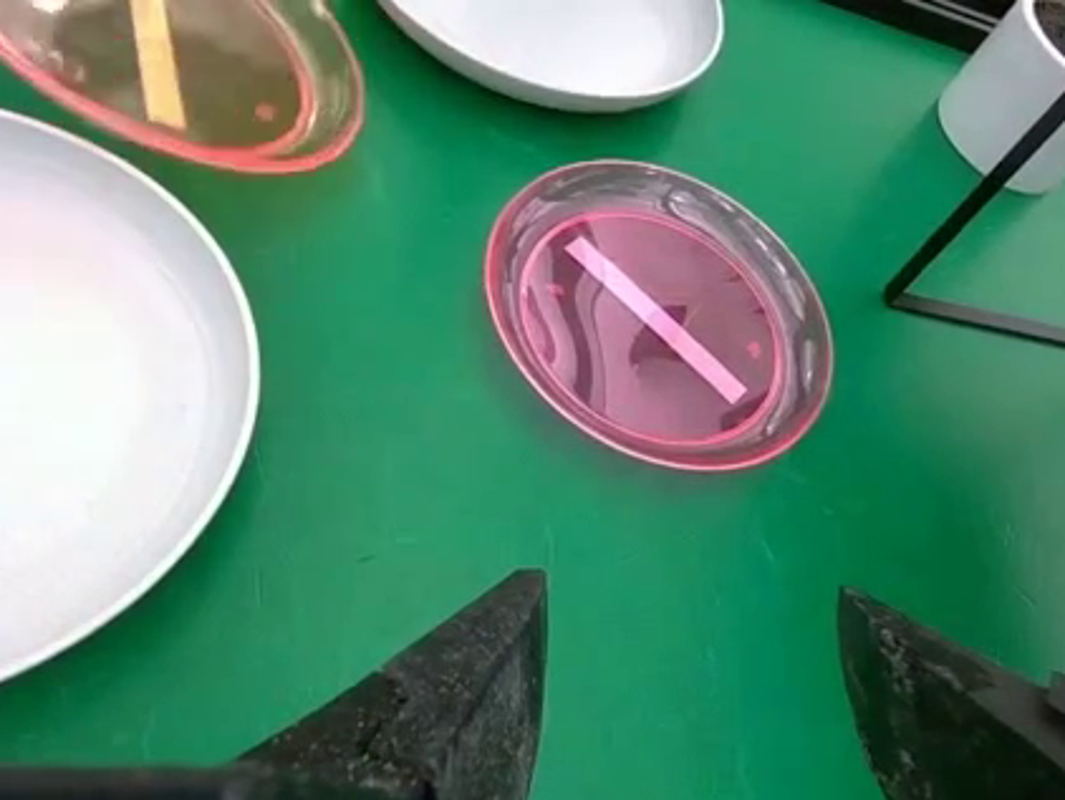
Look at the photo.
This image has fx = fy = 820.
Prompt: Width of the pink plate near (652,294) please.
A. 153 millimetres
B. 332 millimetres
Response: A.

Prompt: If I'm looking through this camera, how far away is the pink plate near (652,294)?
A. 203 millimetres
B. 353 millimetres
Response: B.

